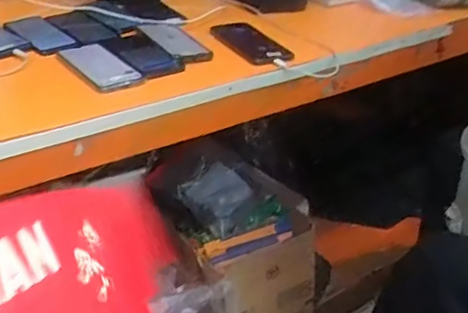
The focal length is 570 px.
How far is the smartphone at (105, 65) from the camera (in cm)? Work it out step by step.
Opposite edges: (58, 53), (143, 79)
True span across the view: about 13.9 cm
Apparent span = sqrt((143 - 58)^2 + (79 - 53)^2) = 89 px
Distance = focal length * true span / apparent span = 570 * 13.9 / 89 = 89.0 cm
